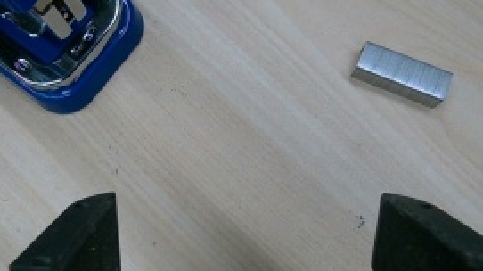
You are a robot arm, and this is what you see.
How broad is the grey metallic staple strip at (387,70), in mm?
15 millimetres
